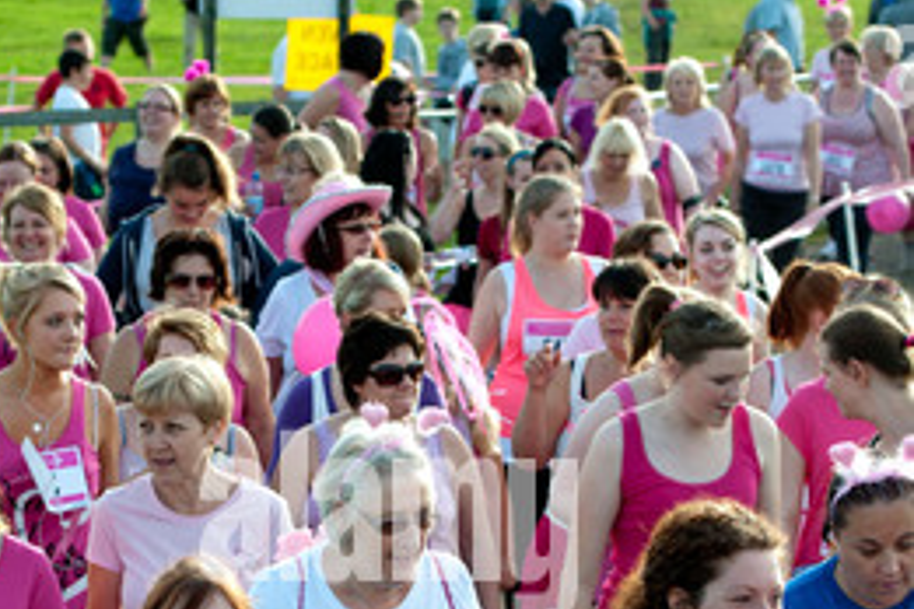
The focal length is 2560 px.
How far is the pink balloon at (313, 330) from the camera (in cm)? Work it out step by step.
Opposite edges: (327, 295), (307, 375)
Physical size ~ 24.9 cm
Size in the image = sqrt((327 - 307)**2 + (375 - 295)**2) = 82 px
Distance = focal length * physical size / size in the image = 2560 * 24.9 / 82 = 777.4 cm
